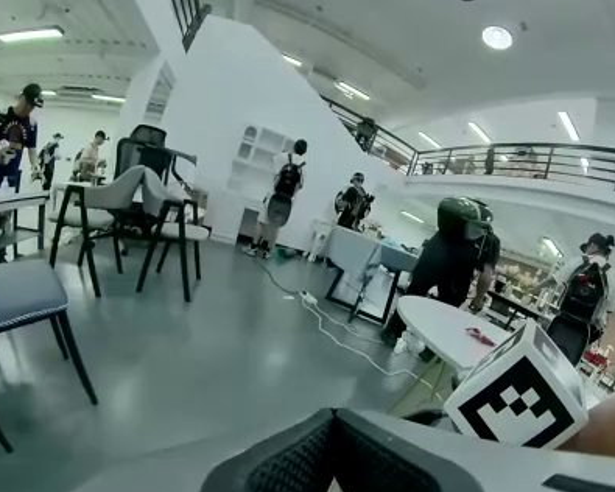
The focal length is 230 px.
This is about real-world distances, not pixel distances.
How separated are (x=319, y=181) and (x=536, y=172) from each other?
441.4 centimetres

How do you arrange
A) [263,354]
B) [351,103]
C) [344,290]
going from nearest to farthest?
1. [263,354]
2. [344,290]
3. [351,103]

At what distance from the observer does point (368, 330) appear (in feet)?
6.55

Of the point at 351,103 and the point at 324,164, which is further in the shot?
the point at 351,103

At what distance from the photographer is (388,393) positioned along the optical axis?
1166 millimetres

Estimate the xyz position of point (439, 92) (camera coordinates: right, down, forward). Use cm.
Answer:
(386.2, -488.7, 622.4)

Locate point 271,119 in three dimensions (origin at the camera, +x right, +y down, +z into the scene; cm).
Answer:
(-63.1, -220.5, 399.9)

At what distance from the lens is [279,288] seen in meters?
2.41

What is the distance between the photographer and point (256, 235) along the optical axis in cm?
349.6

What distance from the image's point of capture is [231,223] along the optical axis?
3.75 m

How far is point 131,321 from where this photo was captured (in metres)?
1.13

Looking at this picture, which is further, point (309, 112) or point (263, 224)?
point (309, 112)

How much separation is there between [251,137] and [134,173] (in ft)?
9.71

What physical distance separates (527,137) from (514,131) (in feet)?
1.45

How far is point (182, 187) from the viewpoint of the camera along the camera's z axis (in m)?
2.85

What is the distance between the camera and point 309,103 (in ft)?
13.64

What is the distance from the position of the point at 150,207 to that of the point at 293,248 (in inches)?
132.86

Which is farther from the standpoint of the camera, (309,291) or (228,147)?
(228,147)

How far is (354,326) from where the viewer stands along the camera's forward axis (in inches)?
79.26

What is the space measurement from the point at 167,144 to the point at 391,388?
4.54 meters

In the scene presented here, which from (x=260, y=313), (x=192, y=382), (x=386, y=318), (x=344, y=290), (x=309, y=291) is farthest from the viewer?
(x=344, y=290)

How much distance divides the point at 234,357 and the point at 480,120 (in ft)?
29.15

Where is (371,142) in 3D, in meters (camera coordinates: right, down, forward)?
(1.752, -2.997, 6.527)
